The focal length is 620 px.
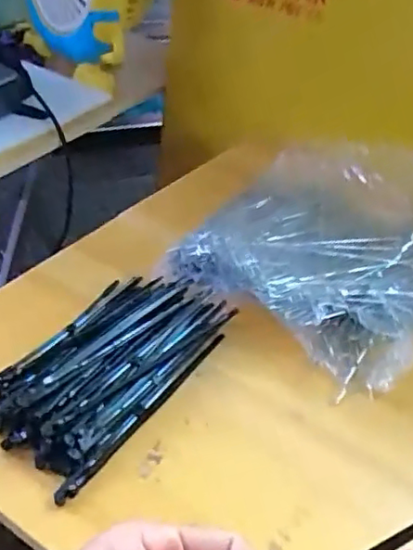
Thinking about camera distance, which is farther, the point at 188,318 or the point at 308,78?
the point at 308,78

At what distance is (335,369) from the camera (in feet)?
1.528

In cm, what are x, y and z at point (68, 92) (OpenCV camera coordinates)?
(-18.8, -24.7, 83.0)

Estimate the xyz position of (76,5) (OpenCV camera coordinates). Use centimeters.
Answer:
(-17.8, -36.8, 84.2)

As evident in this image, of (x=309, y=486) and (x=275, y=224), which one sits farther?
(x=275, y=224)

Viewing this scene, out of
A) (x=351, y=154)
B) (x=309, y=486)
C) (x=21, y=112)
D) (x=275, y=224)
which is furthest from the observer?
(x=21, y=112)

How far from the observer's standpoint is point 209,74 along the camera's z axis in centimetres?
86.6

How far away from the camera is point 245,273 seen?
20.06 inches

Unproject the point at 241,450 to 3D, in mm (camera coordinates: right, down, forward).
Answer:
(23, 117, 408)

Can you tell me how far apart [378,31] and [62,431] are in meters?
0.625

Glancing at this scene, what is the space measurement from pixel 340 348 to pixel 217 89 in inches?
20.32

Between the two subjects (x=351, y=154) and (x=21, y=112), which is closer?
(x=351, y=154)

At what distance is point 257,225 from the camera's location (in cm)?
55.1

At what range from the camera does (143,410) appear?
415 millimetres

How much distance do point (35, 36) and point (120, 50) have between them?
169 millimetres

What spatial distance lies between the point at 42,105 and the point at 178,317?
410 mm

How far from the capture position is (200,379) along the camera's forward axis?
0.452m

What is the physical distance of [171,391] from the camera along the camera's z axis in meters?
0.435

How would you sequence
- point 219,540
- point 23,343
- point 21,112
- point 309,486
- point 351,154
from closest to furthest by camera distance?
point 219,540, point 309,486, point 23,343, point 351,154, point 21,112

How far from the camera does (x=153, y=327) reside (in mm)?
458

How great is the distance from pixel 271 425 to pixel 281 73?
54.0 cm

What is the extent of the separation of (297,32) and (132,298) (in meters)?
0.440

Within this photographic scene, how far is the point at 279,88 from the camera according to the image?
84.0cm
